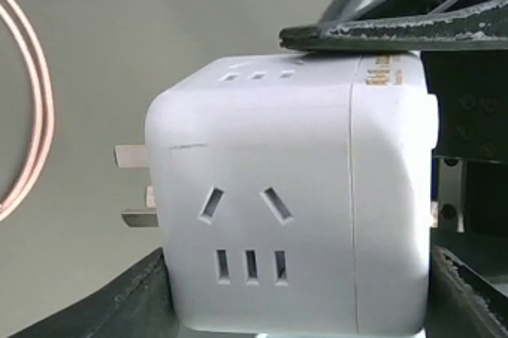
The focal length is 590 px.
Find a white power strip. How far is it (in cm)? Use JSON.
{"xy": [290, 160], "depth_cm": 11.6}
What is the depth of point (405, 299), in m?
0.123
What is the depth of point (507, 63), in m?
0.178
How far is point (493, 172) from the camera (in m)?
0.196
